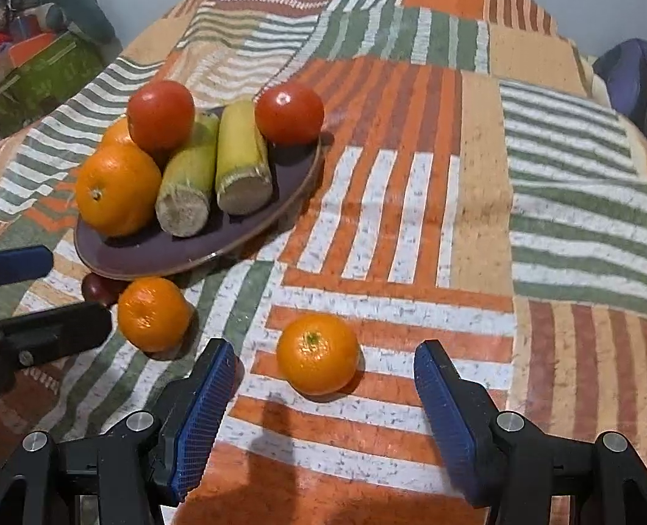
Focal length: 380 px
Depth of pixel x=27, y=101 from the viewer?
Answer:
104.1 centimetres.
Depth of pixel x=449, y=516 from the viewer?
Answer:
11.3 centimetres.
Depth of pixel x=83, y=310 from the viewer?
Answer:
11.0 centimetres.
Depth of pixel x=325, y=17 from the viewer?
Answer:
42.2 centimetres.
Depth of pixel x=164, y=134 from the viewer?
Answer:
21.6 centimetres.
Depth of pixel x=570, y=257 from the viewer?
Answer:
18.0 centimetres.
So how far away from us is pixel x=446, y=150 in this picture?
Answer:
23.5 centimetres.
How far apart are pixel x=83, y=310 and pixel x=570, y=257 in real space, point to point?
Answer:
23.3 centimetres.
